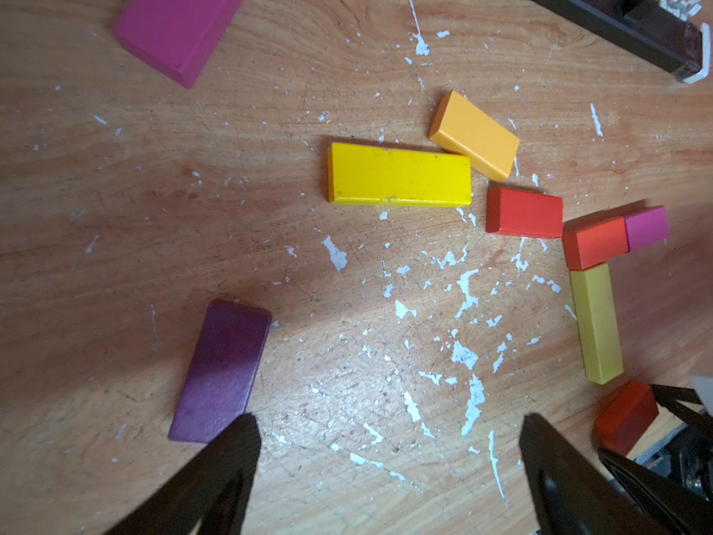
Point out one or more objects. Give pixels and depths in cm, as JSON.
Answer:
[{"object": "purple block", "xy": [222, 370], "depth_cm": 14.8}]

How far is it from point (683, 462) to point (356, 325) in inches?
14.59

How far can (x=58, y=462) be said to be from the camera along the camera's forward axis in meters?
0.146

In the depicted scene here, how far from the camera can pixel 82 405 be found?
14.7cm

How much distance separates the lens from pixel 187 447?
159mm

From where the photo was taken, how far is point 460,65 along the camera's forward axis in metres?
0.196

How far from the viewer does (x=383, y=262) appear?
18.4 centimetres

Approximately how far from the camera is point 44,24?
0.460 ft

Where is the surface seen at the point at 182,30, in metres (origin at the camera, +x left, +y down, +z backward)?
(0.077, -0.100, -0.140)

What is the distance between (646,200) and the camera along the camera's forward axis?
256 mm

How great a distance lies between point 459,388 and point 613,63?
0.981 ft

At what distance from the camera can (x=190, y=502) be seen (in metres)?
0.073

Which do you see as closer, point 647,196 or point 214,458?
point 214,458

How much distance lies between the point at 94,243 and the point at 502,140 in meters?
0.230

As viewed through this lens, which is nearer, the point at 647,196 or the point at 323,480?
the point at 323,480

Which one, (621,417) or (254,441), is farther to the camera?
(621,417)

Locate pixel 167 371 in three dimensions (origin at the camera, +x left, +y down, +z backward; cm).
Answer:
(8.9, 4.6, -15.6)

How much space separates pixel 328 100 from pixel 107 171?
0.366ft
